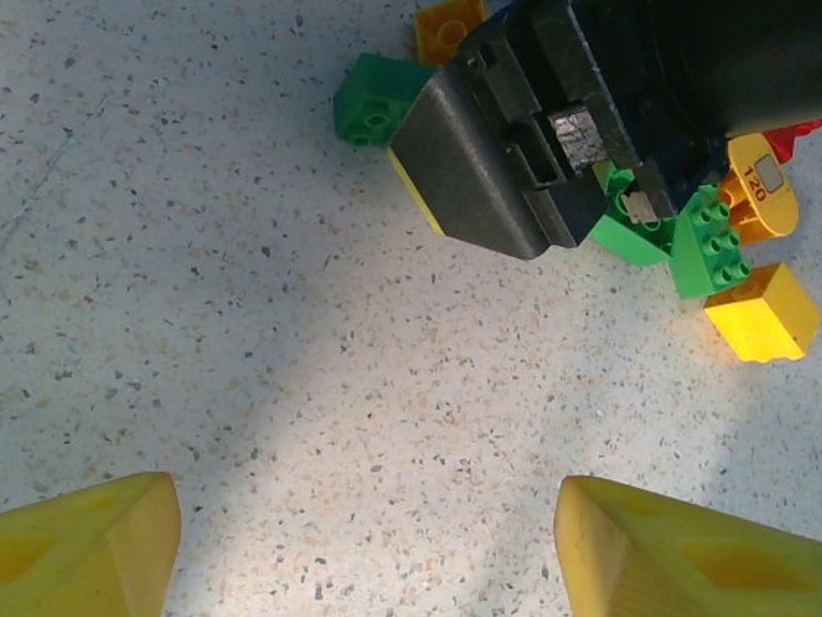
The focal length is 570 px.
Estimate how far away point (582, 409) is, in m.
0.263
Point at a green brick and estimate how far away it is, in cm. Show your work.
Location: (382, 87)
Opposite edges: (348, 140), (398, 61)
Size in pixels = sqrt((398 - 348)^2 + (140 - 61)^2) = 93 px
Actual size ≈ 3.7 cm
Depth = focal length * actual size / size in pixels = 570 * 3.7 / 93 = 22.7 cm
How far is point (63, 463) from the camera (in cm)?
17.8
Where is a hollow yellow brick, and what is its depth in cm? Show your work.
Location: (766, 318)
Opposite edges: (742, 284), (798, 358)
Size in pixels = sqrt((798 - 742)^2 + (358 - 284)^2) = 93 px
Actual size ≈ 4.6 cm
Depth = focal length * actual size / size in pixels = 570 * 4.6 / 93 = 28.2 cm
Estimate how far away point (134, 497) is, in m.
0.080
